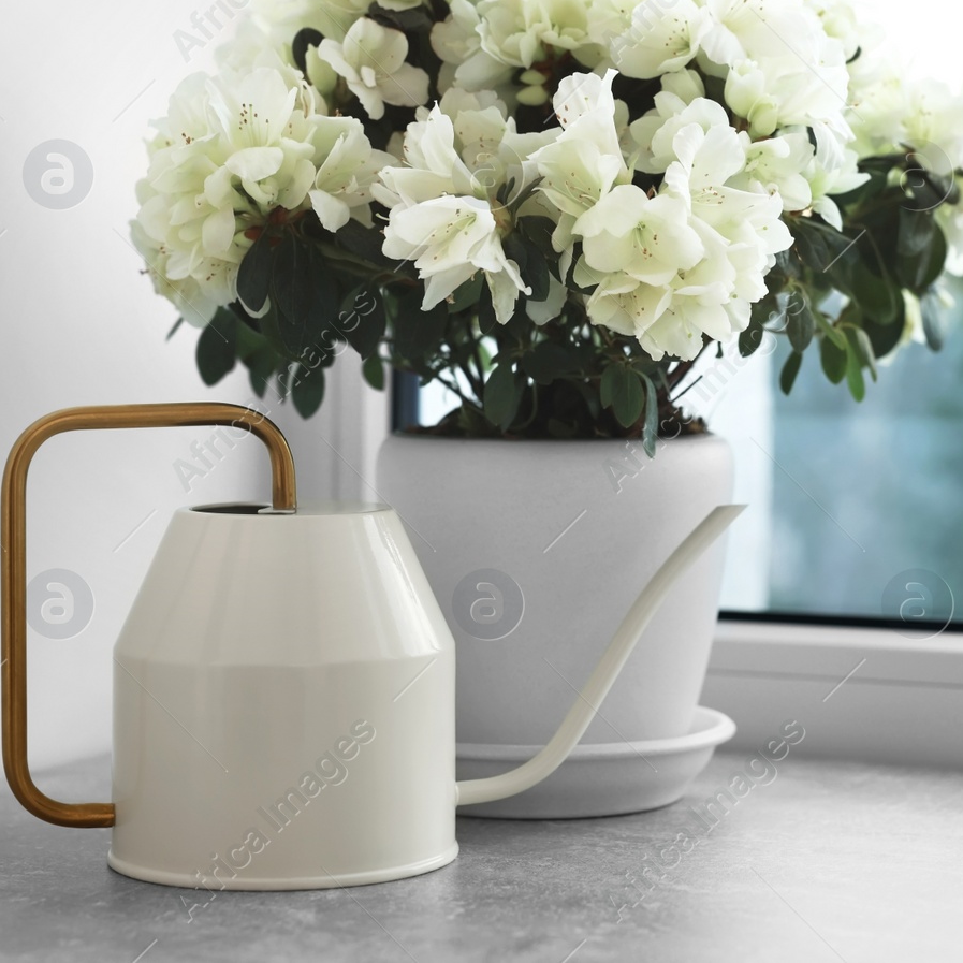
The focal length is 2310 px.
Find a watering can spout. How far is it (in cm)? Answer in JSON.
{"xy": [602, 668], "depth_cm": 93.8}
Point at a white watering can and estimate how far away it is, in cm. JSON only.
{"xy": [279, 687], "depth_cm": 85.4}
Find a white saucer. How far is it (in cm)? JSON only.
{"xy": [602, 774], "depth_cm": 97.3}
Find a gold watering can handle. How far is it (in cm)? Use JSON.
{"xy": [16, 567], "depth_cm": 87.4}
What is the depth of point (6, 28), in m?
1.027
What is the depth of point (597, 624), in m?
0.971
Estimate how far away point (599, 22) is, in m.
0.934
